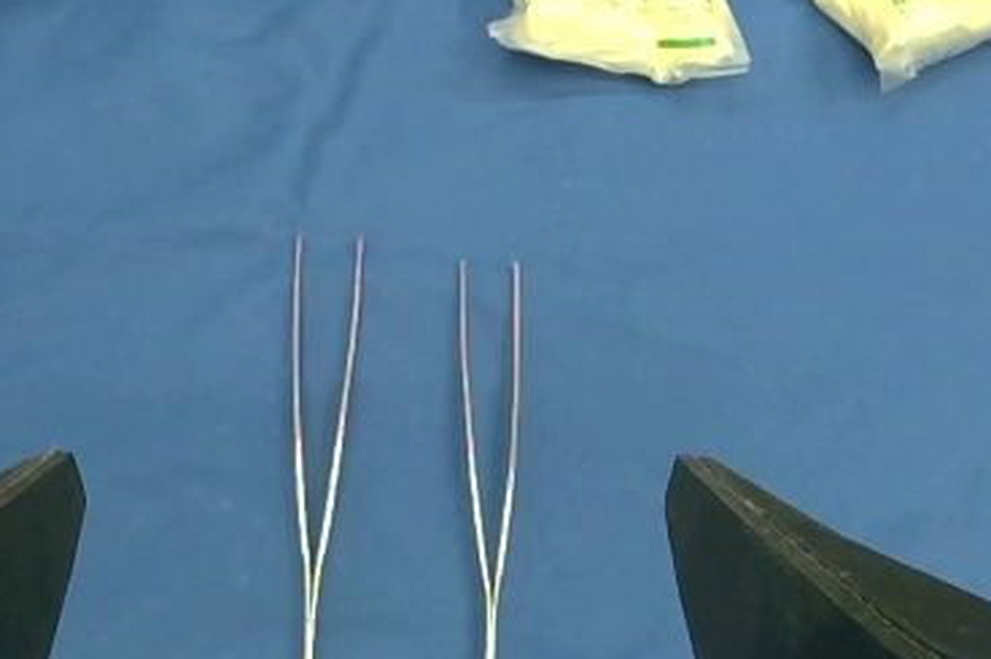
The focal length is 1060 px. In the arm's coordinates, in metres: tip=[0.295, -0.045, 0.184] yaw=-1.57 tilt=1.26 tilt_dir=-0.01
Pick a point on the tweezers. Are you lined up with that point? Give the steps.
Tweezers: pixel (311, 552)
Going straight down, the gripper lands at: (384, 629)
Gap right in the picture ≈ -0.021 m
Gap up in the picture ≈ 0.021 m
Picture right, in the arm's axes = (cos(yaw), sin(yaw)) = (cos(-1.57), sin(-1.57)) = (0.001, -1.000)
Picture up, in the arm's axes = (-sin(yaw), cos(yaw)) = (1.000, 0.001)
Move = gap right · picture right + gap up · picture up = -0.021 · (0.001, -1.000) + 0.021 · (1.000, 0.001) = (0.021, 0.021) m
Target = tip + move = (0.295, -0.045) + (0.021, 0.021) = (0.316, -0.024) m
Distance to move = √(0.021² + 0.021²) = 0.030 m
Lined up (within 0.02 m)? 0.030 ≥ 0.02, so no
